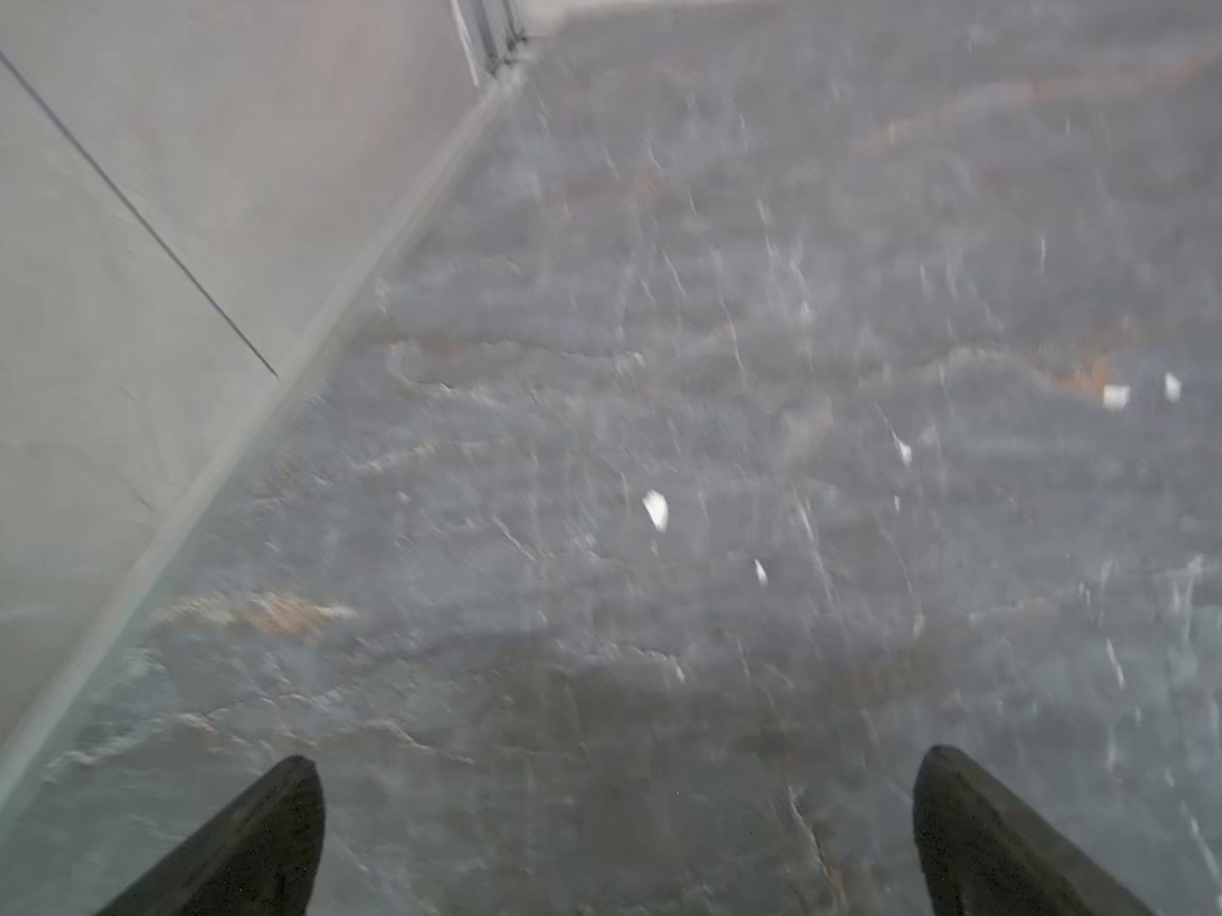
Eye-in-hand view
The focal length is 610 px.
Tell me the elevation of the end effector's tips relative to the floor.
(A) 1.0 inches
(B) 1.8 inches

(B)

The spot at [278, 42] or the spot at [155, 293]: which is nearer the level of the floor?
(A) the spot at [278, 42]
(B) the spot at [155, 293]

(B)

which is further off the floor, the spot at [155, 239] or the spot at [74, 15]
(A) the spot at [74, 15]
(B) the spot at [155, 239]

(A)

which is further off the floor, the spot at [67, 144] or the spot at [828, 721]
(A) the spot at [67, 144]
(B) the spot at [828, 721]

(A)

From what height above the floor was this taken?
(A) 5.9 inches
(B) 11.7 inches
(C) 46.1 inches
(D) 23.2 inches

(A)

